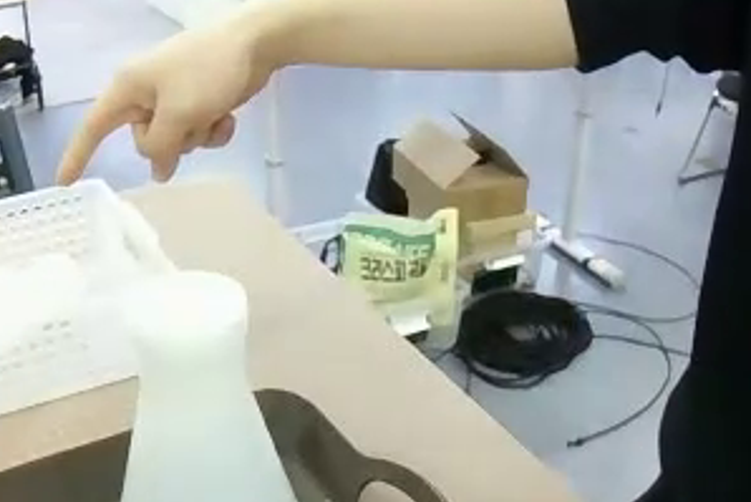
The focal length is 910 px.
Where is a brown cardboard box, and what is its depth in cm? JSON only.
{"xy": [467, 172], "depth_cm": 205.9}
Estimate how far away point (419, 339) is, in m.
2.130
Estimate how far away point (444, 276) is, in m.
2.075
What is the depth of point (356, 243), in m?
2.005
